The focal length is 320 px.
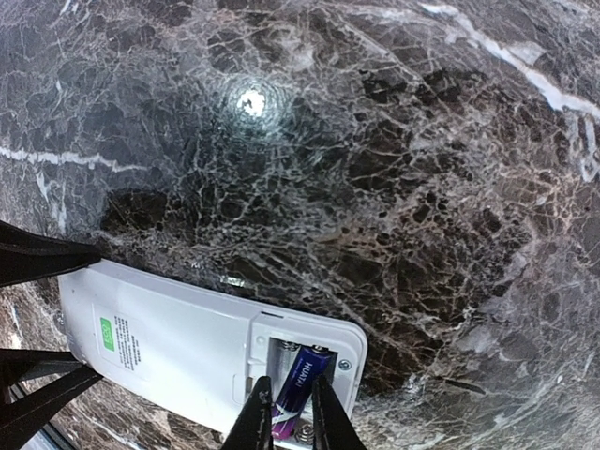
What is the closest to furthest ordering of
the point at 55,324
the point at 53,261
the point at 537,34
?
the point at 537,34 → the point at 53,261 → the point at 55,324

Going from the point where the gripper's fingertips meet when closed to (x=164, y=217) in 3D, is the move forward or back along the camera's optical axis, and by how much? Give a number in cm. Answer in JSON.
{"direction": "forward", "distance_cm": 2.5}

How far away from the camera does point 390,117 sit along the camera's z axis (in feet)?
0.297

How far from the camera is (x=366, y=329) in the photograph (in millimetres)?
101

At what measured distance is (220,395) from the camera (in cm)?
10.0

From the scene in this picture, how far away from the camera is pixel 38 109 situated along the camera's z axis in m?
0.140

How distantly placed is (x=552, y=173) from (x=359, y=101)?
0.067m

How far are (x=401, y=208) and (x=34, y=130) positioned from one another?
0.199m

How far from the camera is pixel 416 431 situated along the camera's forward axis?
0.326 ft

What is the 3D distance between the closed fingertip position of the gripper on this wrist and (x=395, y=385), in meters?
0.037

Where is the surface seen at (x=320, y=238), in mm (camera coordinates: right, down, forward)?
(9, 4, 102)

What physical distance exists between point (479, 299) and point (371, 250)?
39mm

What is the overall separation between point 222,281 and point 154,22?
0.369 feet

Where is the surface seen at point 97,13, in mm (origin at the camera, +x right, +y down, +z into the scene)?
(-100, -110, 120)

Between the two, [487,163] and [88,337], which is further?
[88,337]

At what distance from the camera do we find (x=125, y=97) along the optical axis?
0.118 metres

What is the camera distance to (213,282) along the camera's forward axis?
0.115 m

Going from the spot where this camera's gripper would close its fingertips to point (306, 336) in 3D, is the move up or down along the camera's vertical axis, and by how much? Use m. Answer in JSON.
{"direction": "up", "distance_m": 0.019}

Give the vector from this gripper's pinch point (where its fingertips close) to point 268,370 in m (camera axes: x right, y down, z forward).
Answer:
(-0.008, -0.005, 0.003)

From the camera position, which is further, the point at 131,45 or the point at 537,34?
the point at 131,45

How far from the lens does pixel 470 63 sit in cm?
8.0

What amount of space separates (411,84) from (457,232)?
0.047 m

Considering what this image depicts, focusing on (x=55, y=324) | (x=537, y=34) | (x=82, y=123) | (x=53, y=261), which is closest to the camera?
(x=537, y=34)

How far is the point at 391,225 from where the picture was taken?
0.095m

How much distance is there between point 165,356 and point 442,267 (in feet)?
0.328

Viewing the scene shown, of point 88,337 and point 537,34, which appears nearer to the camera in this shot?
point 537,34

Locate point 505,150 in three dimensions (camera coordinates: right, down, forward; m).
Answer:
(0.065, -0.023, 0.081)
